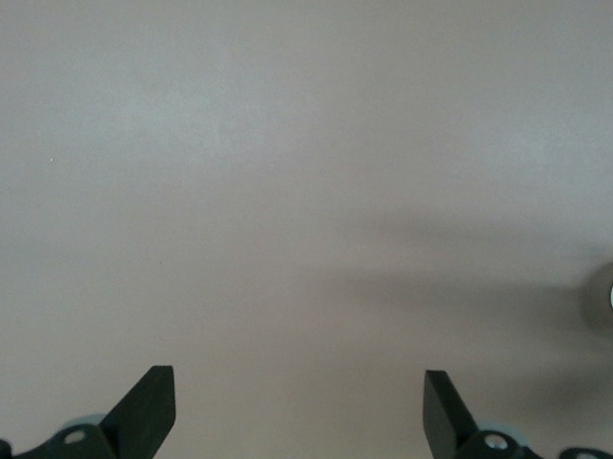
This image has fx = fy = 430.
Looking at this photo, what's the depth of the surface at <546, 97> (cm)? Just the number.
58.0
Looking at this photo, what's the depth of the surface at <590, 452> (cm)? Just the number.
10.5
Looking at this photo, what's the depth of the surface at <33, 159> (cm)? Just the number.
61.1
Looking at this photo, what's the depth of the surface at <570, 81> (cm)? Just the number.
57.6
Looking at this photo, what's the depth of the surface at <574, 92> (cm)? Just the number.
57.8
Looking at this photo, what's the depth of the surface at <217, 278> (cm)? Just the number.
62.7
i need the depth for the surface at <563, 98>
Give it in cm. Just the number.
58.0
